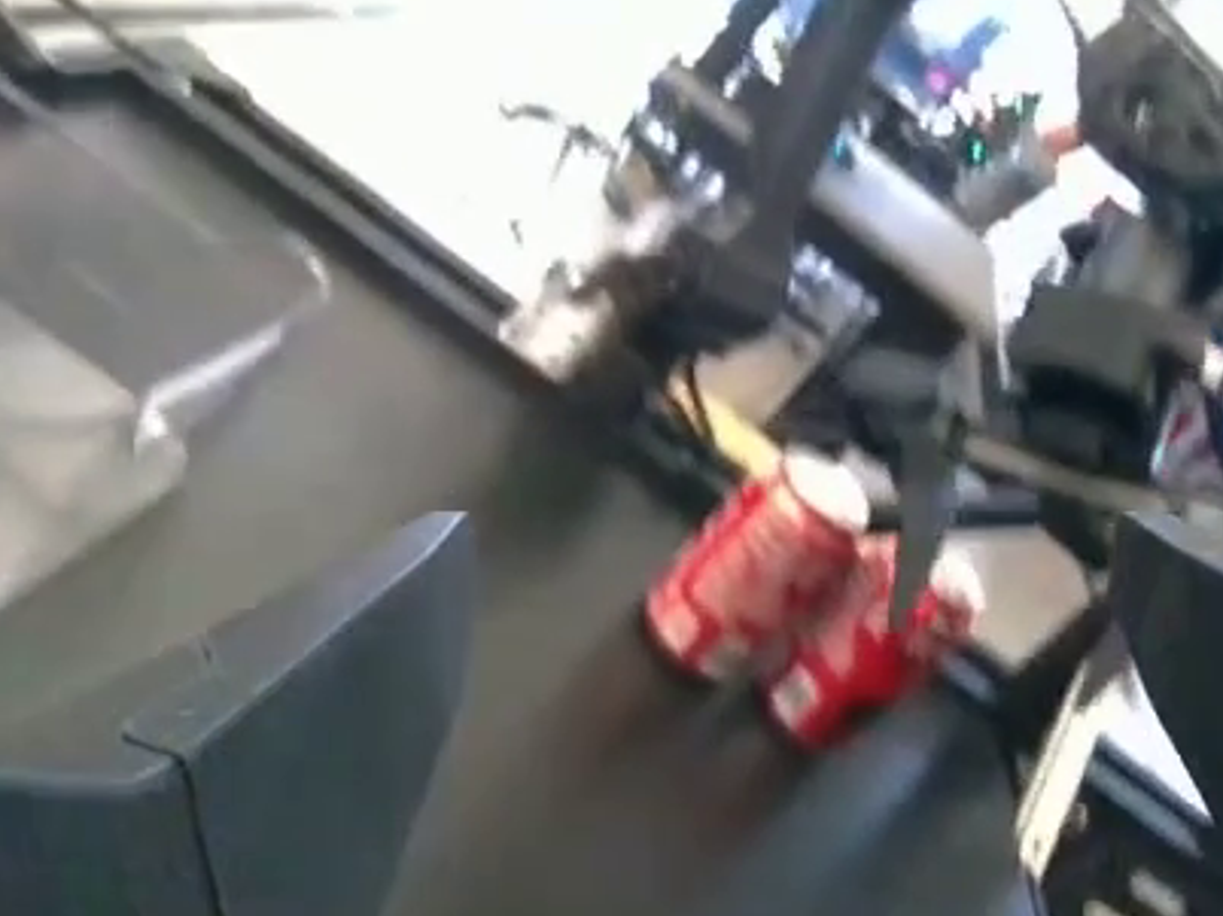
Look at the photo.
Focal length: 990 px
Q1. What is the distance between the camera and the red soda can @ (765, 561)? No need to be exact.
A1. 48 cm

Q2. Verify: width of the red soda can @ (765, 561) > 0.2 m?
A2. No

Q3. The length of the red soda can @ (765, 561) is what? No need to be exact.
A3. 13 cm

